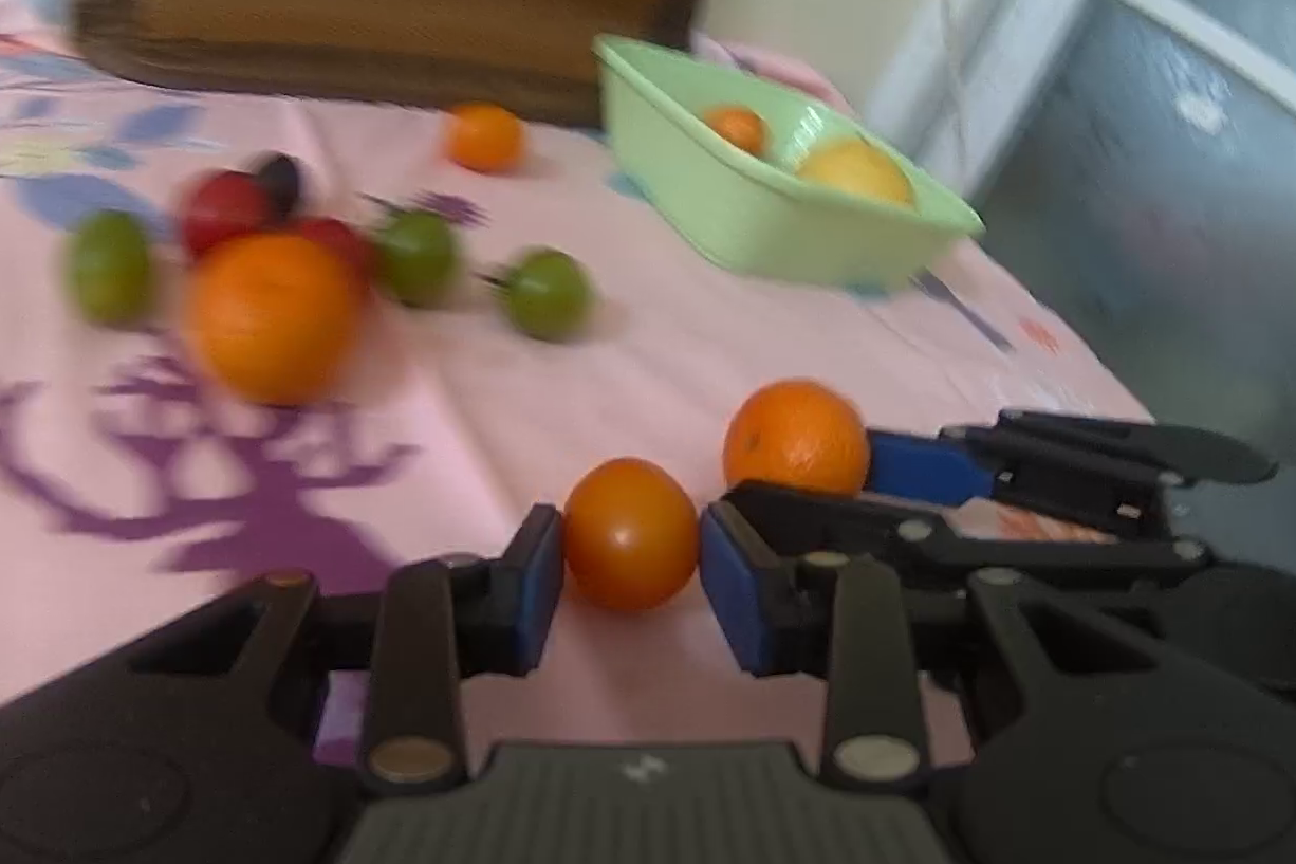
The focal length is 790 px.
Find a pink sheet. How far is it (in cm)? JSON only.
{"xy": [10, 489], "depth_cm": 12.5}
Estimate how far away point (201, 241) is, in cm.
19.4
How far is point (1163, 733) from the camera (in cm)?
5.4
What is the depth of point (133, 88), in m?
0.285
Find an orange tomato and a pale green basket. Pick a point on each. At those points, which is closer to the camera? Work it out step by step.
Orange tomato: pixel (632, 531), depth ≈ 14.3 cm
Pale green basket: pixel (761, 221), depth ≈ 31.8 cm
Depths: 14.3 < 31.8
Answer: orange tomato
